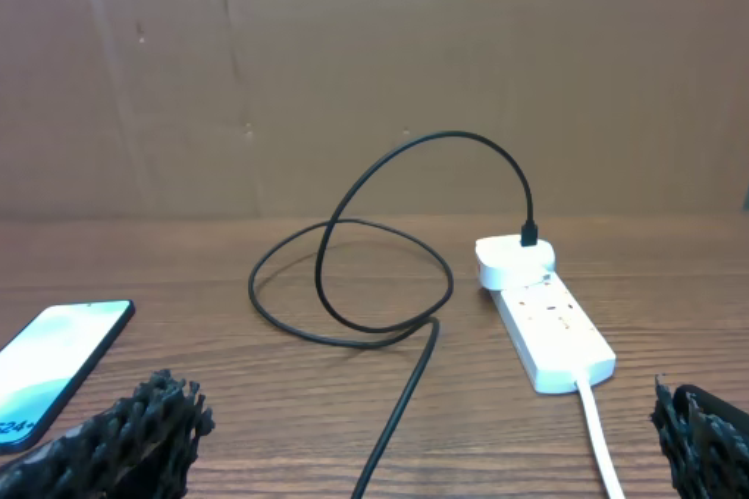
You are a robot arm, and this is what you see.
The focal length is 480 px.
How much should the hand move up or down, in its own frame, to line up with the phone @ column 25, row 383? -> down 166 millimetres
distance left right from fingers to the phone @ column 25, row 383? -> left 295 millimetres
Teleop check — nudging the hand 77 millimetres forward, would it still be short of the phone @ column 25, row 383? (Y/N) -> Y
